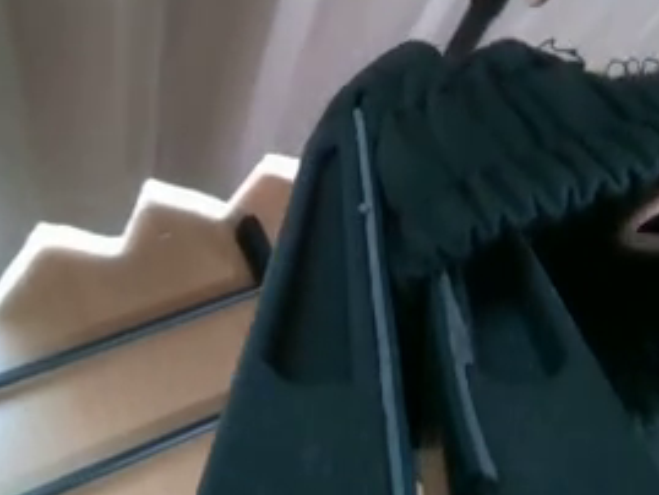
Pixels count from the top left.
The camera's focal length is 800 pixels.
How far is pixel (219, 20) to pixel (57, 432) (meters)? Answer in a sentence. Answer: It's about 0.627 metres.
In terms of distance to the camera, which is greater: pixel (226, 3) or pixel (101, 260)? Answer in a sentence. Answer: Pixel (101, 260) is further away.
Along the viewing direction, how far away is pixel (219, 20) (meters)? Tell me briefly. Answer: Looks like 0.860 metres.
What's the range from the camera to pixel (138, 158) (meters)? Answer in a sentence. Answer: It's 1.028 metres away.
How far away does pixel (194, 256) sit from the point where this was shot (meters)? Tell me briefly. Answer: Close to 1.303 metres.
